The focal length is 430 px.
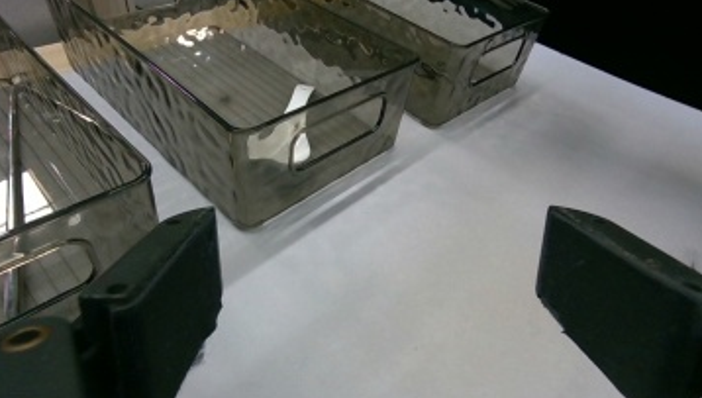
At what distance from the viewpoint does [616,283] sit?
0.250ft

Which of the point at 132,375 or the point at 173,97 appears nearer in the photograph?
the point at 132,375

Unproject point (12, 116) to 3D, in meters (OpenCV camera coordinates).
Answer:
(-0.244, -0.059, 0.302)

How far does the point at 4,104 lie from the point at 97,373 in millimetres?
346

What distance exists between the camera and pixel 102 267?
0.188m

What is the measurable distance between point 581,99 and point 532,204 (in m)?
0.205

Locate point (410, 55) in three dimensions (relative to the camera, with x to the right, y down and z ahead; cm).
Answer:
(4.1, -9.9, 29.5)

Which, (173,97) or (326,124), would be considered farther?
(326,124)

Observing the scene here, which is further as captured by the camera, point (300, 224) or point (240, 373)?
point (300, 224)

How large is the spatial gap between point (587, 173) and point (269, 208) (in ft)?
0.872

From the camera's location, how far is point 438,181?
320 mm

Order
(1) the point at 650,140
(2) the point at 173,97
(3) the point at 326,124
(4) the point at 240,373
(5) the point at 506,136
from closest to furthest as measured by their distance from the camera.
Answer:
(4) the point at 240,373, (2) the point at 173,97, (3) the point at 326,124, (5) the point at 506,136, (1) the point at 650,140

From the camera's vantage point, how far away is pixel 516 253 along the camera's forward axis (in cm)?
28.0

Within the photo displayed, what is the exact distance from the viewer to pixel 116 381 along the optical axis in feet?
0.212

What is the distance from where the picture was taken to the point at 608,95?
1.539 feet

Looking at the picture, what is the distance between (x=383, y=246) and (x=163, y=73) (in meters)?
0.163

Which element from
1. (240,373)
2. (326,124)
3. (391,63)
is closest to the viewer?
(240,373)

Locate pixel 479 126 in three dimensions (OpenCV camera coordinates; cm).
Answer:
(11.5, -6.5, 38.3)

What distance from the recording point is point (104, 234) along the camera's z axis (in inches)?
7.02

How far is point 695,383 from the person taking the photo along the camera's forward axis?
6.7 centimetres

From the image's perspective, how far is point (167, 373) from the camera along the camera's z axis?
0.071 metres

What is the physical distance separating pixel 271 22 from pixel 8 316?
0.301 meters

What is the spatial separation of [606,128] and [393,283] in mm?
302
